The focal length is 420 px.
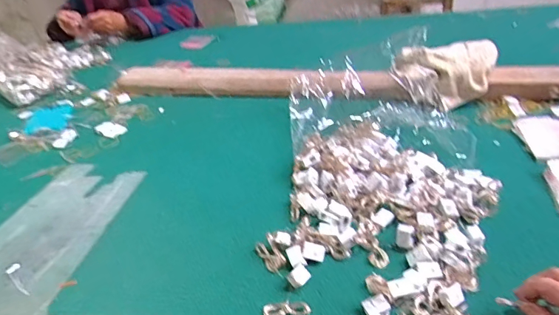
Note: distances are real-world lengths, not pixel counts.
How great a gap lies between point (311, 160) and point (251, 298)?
0.854ft

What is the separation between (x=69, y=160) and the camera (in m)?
0.841

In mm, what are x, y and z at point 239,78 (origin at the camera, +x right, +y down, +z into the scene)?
(-97, -194, 1026)

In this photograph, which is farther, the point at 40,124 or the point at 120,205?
the point at 40,124

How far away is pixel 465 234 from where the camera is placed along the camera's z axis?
0.554 metres

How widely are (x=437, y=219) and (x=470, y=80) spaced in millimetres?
400

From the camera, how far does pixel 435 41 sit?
4.558 ft

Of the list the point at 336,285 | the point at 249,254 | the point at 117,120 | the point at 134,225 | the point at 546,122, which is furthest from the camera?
the point at 117,120

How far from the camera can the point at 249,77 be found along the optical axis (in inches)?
40.42

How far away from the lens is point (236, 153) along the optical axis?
783 millimetres

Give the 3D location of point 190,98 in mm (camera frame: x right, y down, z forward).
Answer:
(-218, -144, 1020)

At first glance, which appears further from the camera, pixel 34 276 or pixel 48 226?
pixel 48 226

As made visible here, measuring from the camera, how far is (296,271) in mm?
523

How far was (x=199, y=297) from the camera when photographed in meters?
0.532

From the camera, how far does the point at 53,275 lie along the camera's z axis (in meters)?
0.592

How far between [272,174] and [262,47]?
1.064 metres

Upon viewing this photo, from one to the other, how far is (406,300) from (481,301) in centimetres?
9.2

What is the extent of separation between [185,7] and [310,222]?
1260 millimetres

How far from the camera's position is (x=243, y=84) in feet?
3.323

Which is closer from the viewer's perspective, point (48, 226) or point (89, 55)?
point (48, 226)

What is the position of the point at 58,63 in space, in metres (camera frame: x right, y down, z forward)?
(-0.679, -0.288, 1.284)

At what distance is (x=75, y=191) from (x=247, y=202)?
0.328 m

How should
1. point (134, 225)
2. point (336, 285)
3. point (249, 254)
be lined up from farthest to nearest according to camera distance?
point (134, 225) > point (249, 254) > point (336, 285)
